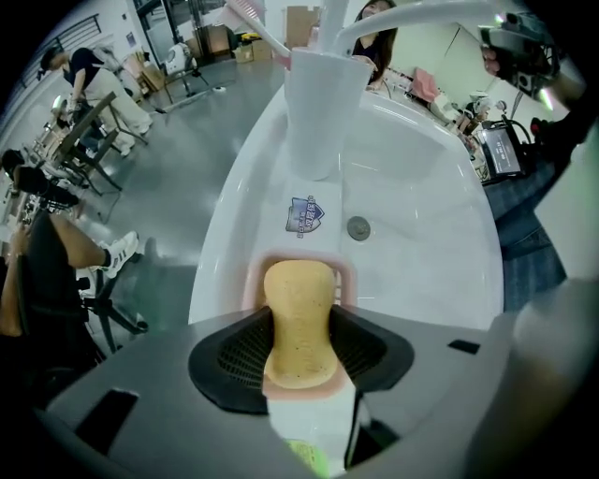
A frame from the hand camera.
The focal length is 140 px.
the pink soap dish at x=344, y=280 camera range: 11.0 centimeters
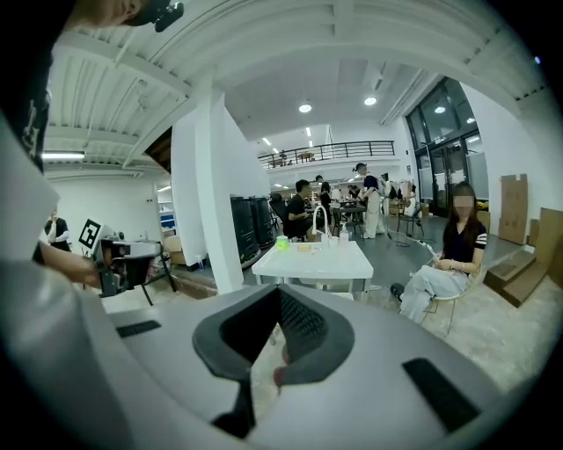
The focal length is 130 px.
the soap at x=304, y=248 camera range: 107.2 centimeters
